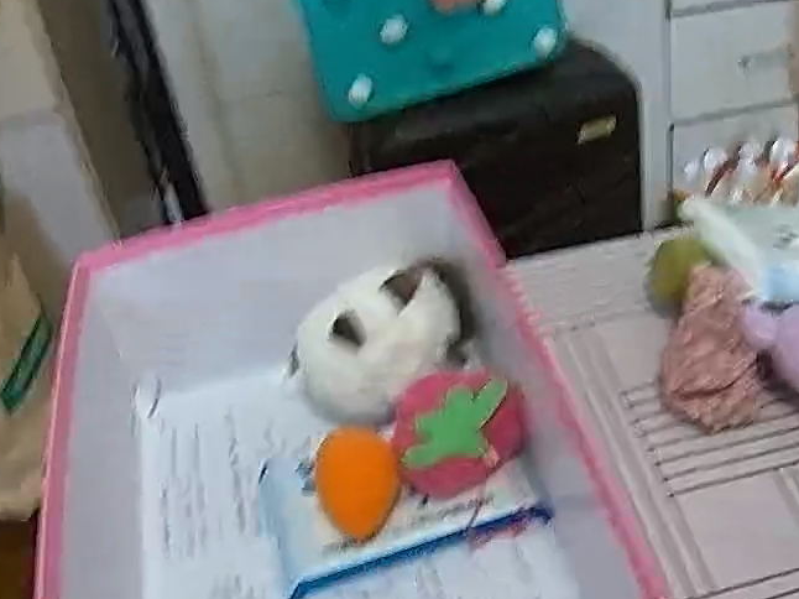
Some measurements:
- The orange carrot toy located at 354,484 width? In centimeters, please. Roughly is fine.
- 4 cm
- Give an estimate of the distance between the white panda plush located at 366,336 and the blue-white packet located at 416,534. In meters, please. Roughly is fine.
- 0.10 m
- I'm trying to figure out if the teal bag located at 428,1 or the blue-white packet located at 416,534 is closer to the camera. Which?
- the blue-white packet
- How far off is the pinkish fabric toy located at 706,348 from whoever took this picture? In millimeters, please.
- 459 mm
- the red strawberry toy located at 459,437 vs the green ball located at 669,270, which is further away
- the green ball
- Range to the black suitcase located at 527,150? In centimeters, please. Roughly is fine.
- 105 cm
